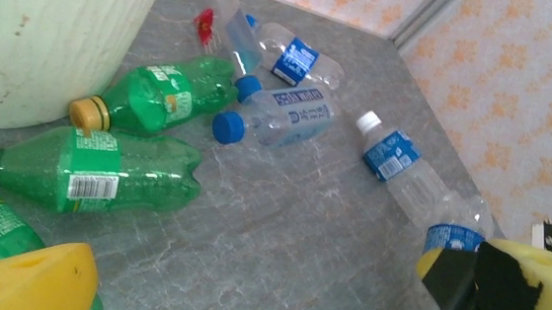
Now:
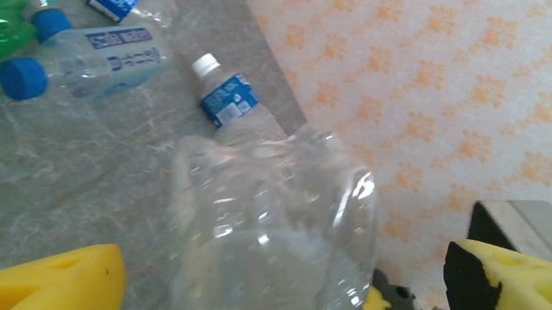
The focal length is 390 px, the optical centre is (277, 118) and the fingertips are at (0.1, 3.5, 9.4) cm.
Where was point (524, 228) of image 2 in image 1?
out of view
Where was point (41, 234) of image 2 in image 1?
[234, 251]
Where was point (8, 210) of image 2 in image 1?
[213, 228]
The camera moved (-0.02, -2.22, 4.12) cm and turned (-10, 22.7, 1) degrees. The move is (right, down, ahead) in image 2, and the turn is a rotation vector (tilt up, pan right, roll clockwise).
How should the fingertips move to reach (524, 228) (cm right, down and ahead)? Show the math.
In image 1: out of view, so can't triangulate
Depth by eye: about 11.9 cm
Right of the camera = (x - centre x) * depth / focal length = (524 - 277) * 11.9 / 390 = 7.5 cm
Down from the camera = (y - centre y) * depth / focal length = (228 - 118) * 11.9 / 390 = 3.4 cm
From the fingertips = (right, down, depth) - fingertips = (7.5, 3.4, 11.9) - (0.1, 3.5, 9.4) = (7.4, -0.1, 2.5) cm
Between the fingers? no
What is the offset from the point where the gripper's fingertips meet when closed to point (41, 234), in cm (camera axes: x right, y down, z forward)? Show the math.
In image 1: (234, 251)
Lens distortion: small
Corrected for the turn = (234, 251) rotated by (10, -22.7, -1) degrees = (69, 192)
Disparity in y = 192 - 234 = -42 px
Pixels from centre = 192 - 118 = 74 px
Depth = (focal length * move down - pixels from centre * move ahead) / disparity = (390 * (-2.22) - 74 * 4.12) / (-42) = (-865.8 - 304.88) / (-42) = -1170.68 / (-42) = 27.9 cm
Right of the camera: about -17.1 cm
Down from the camera: about 8.4 cm
From the fingertips = (right, down, depth) - fingertips = (-17.1, 8.4, 27.9) - (0.1, 3.5, 9.4) = (-17.2, 4.9, 18.5) cm
Between the fingers? no
